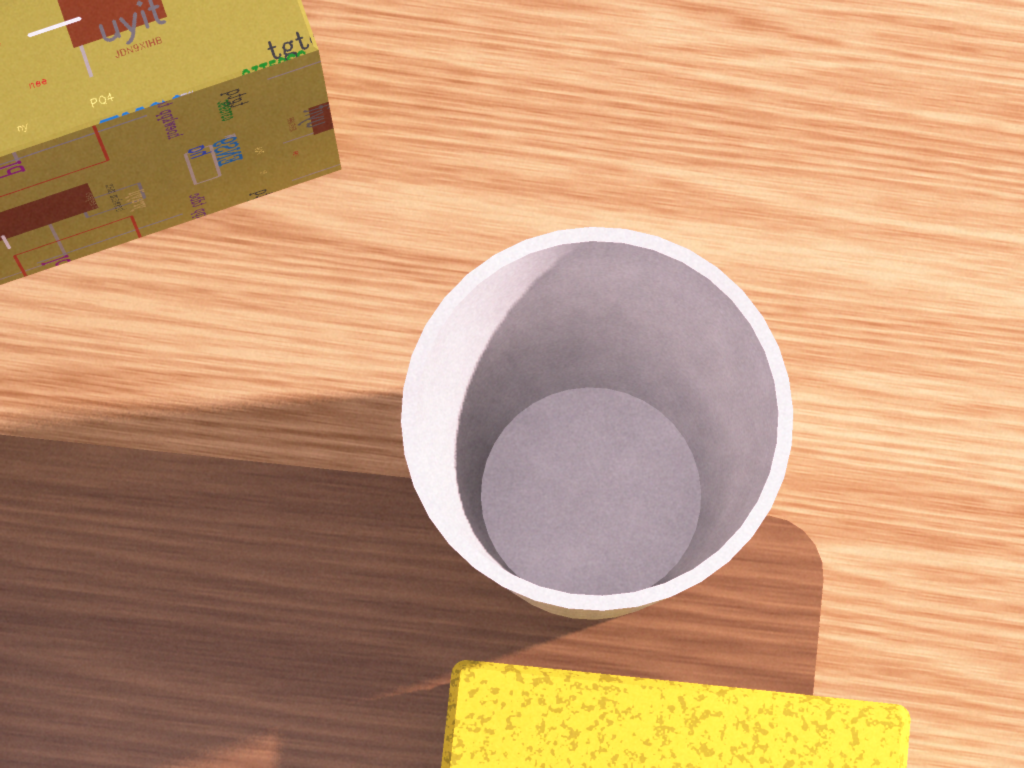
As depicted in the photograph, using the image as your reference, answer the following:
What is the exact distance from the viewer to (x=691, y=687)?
2.594ft

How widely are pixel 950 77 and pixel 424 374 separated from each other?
175mm

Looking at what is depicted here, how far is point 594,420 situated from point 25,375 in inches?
5.20

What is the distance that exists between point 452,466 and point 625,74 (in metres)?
0.119

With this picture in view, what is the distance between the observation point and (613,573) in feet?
2.702

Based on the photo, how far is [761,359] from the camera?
2.462 feet

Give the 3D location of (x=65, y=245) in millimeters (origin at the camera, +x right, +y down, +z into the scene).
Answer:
(-102, -32, 830)

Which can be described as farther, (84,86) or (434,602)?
(434,602)

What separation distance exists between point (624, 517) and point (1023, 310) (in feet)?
0.346

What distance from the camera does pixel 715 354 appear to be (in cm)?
77.7

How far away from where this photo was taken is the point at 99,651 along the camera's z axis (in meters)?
0.825

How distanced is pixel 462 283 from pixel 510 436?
0.088 metres

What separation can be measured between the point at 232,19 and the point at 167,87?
0.065 feet

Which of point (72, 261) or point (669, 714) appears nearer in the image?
point (669, 714)

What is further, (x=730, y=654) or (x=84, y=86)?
(x=730, y=654)

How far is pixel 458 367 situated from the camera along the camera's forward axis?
2.538 feet

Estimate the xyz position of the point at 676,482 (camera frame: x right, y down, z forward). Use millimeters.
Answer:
(38, 22, 828)

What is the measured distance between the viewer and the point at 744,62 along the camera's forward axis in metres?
0.854

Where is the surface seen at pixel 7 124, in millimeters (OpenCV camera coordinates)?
(-105, -54, 755)

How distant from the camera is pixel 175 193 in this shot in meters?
0.821

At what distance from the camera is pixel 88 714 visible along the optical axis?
0.821 meters
